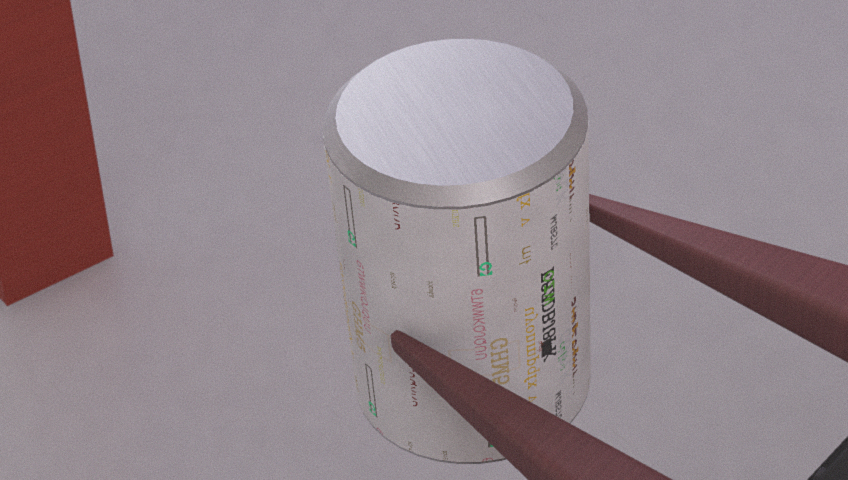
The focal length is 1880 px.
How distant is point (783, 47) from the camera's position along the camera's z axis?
280.8 cm

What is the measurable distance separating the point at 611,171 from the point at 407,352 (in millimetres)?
2089

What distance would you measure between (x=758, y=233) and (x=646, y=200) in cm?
15.9

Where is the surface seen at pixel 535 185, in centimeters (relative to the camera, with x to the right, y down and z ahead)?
(3.0, -1.4, 50.1)

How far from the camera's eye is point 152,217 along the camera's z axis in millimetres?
2539

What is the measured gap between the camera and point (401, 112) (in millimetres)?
522

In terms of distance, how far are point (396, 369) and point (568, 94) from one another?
9.5 centimetres

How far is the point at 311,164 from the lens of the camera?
261.9cm

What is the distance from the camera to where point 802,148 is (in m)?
2.62

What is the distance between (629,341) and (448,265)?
185.0cm

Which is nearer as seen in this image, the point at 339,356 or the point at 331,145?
the point at 331,145

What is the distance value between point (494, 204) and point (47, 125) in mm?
1860

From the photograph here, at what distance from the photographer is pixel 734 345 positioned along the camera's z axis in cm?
233.1

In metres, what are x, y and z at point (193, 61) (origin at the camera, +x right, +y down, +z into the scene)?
(-0.344, -0.267, 2.811)

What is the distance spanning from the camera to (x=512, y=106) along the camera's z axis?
0.52 m

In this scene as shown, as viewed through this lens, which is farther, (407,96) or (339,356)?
(339,356)

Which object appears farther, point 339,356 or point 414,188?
point 339,356

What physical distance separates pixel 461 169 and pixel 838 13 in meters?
2.47

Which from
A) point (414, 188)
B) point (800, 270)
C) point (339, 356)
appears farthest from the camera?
point (339, 356)

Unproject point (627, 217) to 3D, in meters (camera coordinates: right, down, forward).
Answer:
(0.060, -0.007, 0.559)

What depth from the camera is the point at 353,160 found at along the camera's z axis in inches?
20.03

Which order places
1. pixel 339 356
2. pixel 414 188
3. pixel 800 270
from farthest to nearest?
pixel 339 356 > pixel 800 270 > pixel 414 188

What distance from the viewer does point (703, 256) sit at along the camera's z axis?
543 millimetres
